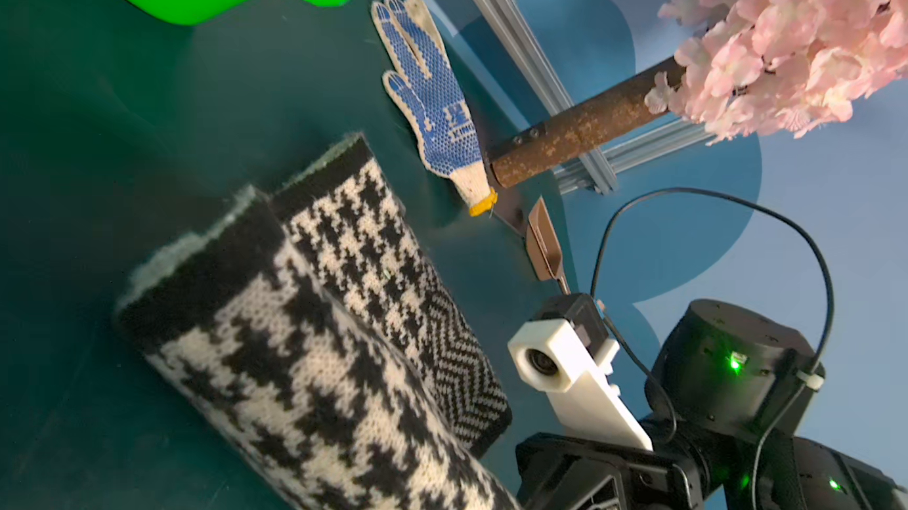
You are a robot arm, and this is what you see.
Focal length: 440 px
The glove @ (x=425, y=92) lies ahead of the gripper tips, along the gripper axis, by 37.1 cm.
The cloth @ (x=338, y=207) lies ahead of the gripper tips, along the gripper axis, by 15.7 cm.
The off-center distance of the glove @ (x=425, y=92) from the gripper centerline is 0.5 cm right.
The planar move that aligns the end effector with the cloth @ (x=338, y=207) is 4.4 cm left and 0.5 cm up.
To aim directly at the glove @ (x=425, y=92), the end effector must shift, in its own camera frame, up.
